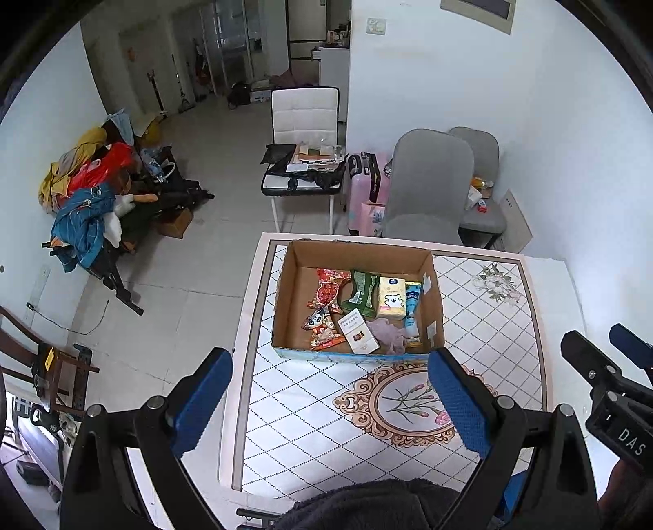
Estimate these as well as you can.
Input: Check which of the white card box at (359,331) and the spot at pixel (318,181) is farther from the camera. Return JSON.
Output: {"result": "spot at pixel (318,181)"}
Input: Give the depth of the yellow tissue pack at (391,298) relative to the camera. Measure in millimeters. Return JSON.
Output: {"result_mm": 545}
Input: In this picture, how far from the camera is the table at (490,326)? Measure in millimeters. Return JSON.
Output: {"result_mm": 561}
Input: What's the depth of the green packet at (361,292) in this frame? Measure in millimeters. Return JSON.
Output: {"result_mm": 554}
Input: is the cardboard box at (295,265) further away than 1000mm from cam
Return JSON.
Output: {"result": false}
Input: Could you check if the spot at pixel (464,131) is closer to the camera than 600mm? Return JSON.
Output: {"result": false}
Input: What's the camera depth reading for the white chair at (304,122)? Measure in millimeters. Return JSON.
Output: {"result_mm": 1273}
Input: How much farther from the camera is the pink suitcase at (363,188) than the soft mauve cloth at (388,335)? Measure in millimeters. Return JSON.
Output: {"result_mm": 719}
